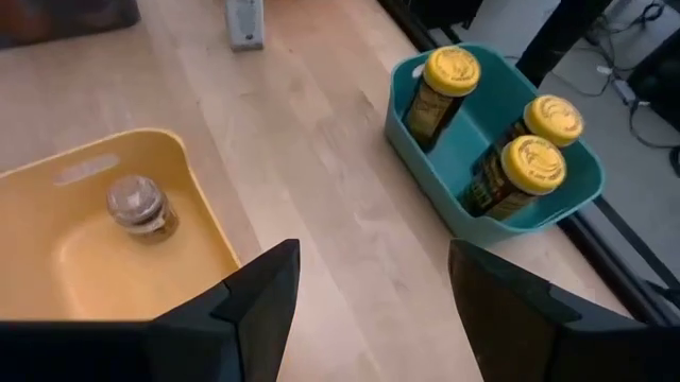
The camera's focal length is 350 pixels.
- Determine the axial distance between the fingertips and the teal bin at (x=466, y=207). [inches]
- Something like 8.5 inches.
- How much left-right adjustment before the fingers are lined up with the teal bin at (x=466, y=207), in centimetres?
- Something like 11.1 centimetres to the right.
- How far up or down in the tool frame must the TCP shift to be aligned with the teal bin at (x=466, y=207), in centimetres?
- It's 7.6 centimetres down.
